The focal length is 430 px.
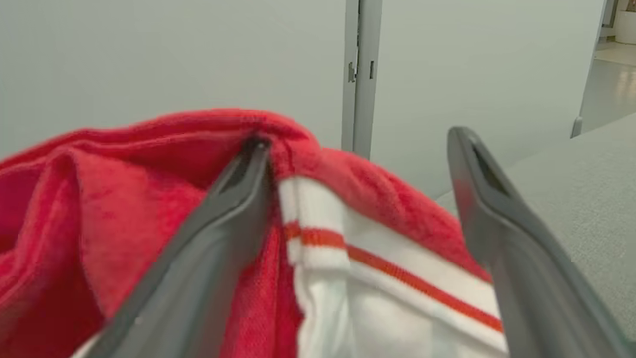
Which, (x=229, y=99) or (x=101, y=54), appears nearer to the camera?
(x=101, y=54)

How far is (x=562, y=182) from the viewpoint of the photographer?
620 millimetres

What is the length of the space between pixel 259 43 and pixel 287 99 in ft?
0.34

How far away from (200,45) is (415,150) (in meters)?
0.53

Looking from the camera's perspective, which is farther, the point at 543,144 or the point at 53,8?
the point at 543,144

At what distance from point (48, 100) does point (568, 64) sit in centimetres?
127.1

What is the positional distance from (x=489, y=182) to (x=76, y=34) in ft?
1.77

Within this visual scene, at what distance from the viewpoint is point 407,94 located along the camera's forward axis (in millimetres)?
843

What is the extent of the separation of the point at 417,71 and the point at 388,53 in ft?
0.31

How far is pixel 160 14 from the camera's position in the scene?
533 mm

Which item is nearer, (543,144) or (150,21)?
(150,21)

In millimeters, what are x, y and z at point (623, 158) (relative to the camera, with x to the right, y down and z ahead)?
(528, -32, 691)

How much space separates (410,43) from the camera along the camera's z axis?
0.79m

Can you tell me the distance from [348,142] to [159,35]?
0.39 m

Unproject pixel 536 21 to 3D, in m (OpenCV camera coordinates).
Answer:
(0.557, -0.399, 0.996)

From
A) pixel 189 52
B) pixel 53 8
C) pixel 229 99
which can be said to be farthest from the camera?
pixel 229 99

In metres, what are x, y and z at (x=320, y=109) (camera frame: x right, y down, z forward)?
(0.005, -0.122, 0.737)

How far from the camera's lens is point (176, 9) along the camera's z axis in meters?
0.54

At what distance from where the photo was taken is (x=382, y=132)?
33.29 inches

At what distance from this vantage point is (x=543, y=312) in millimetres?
64

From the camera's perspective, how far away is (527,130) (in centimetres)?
117.1

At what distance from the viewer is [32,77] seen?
48.4 cm

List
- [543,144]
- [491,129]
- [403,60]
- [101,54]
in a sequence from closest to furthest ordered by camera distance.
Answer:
[101,54] → [403,60] → [491,129] → [543,144]
